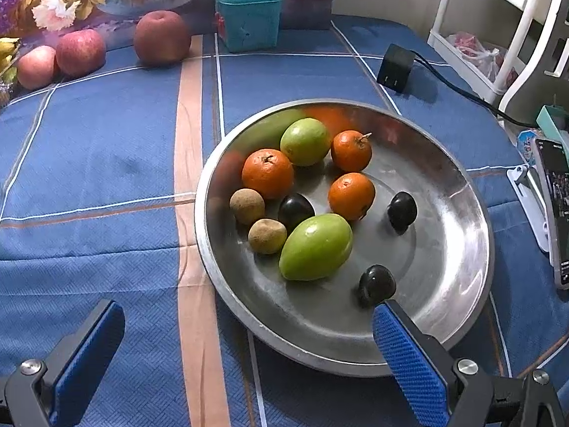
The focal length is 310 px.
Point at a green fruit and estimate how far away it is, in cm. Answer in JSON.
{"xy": [318, 248], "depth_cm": 18.4}
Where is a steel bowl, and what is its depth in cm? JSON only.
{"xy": [439, 264], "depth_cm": 20.7}
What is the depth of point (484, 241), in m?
0.184
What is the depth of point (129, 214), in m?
0.237
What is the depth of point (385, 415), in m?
0.152
